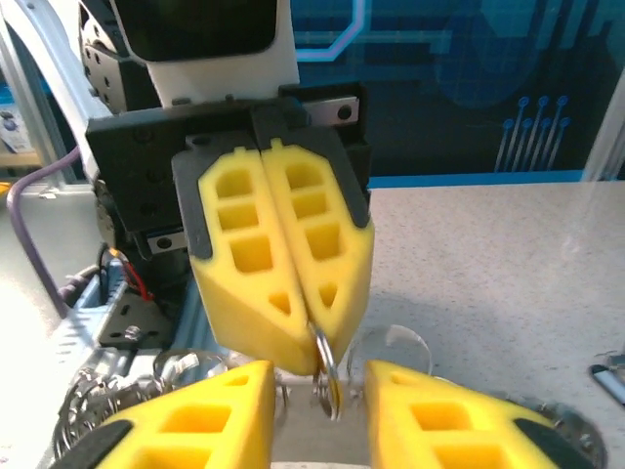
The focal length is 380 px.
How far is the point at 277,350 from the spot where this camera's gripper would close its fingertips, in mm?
13

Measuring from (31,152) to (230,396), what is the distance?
79.3 centimetres

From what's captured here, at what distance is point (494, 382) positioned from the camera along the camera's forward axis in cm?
33.0

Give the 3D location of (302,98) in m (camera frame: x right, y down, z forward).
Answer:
(-0.005, -0.054, 0.146)

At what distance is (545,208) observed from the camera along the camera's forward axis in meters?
0.607

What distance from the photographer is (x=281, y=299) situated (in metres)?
0.095

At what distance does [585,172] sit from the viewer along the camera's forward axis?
76.0cm

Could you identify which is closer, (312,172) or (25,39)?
(312,172)

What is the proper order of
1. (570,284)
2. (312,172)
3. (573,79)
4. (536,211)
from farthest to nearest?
(573,79) → (536,211) → (570,284) → (312,172)

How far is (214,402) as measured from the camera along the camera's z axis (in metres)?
0.071

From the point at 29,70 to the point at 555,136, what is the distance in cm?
90.5

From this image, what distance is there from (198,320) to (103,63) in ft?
0.833

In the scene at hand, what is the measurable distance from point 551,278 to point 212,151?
0.464 meters

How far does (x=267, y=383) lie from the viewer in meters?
0.082

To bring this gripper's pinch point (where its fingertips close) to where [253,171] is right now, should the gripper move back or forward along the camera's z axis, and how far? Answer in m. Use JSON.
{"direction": "forward", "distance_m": 0.021}

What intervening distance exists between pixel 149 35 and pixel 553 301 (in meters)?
0.457

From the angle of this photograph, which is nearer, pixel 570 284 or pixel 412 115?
pixel 570 284

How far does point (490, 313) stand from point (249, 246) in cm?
37.2

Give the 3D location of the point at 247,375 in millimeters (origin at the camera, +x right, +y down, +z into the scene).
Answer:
(-14, 29, 82)

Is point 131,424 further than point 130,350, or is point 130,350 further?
point 130,350

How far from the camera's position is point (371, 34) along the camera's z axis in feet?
1.991

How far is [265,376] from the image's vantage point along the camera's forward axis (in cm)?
8.1

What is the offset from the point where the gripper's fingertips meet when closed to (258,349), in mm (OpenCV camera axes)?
(-16, -6, 7)

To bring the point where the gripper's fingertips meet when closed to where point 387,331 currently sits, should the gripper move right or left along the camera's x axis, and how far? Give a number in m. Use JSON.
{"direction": "right", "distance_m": 0.071}

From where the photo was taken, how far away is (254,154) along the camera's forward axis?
11.9 centimetres

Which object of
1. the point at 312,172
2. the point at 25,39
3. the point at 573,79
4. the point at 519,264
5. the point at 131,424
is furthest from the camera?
the point at 573,79

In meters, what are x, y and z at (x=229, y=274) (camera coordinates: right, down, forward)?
(-0.021, 0.009, 0.096)
